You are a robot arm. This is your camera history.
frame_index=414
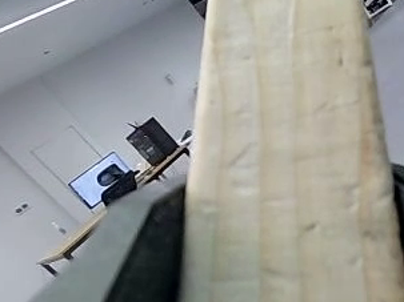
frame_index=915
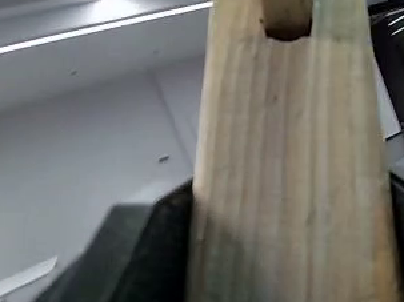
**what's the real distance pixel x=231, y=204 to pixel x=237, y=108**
~2.2 cm

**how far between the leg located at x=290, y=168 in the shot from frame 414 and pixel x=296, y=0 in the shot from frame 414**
Straight line: 4.0 cm.

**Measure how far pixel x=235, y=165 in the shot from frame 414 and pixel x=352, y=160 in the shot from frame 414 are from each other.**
approx 2.2 cm

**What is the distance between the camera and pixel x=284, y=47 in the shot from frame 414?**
Roughly 8.5 cm.

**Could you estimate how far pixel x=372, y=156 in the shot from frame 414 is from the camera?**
7.2 cm or so.

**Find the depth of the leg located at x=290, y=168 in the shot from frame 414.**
Roughly 7.5 cm from the viewpoint.

